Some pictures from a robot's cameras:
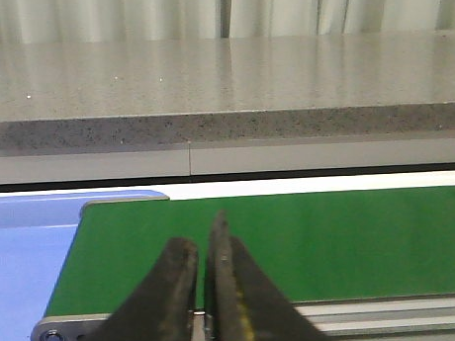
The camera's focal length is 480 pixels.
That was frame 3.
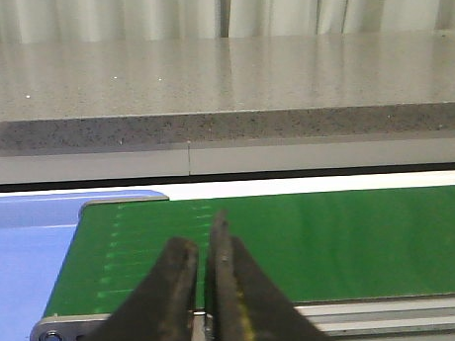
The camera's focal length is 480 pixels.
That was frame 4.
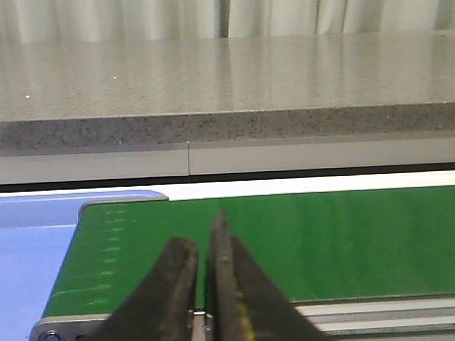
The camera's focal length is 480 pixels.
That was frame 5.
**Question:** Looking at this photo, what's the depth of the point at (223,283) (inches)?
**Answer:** Roughly 3.7 inches.

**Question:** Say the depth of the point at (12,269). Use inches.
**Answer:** Around 18.1 inches.

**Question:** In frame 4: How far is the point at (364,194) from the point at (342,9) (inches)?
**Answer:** Roughly 32.3 inches in a straight line.

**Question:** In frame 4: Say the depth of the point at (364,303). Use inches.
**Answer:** Maybe 12.5 inches.

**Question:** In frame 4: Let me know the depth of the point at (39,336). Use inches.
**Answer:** Around 11.8 inches.

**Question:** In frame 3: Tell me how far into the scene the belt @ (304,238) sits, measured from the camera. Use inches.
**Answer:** Maybe 15.2 inches.

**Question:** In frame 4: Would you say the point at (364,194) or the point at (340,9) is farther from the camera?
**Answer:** Looks like the point at (340,9).

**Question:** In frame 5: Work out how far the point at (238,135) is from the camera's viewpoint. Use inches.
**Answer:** It's about 24.2 inches away.

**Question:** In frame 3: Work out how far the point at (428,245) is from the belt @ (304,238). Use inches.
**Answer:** Roughly 3.6 inches.

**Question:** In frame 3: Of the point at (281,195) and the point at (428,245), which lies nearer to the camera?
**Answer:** Going with the point at (428,245).

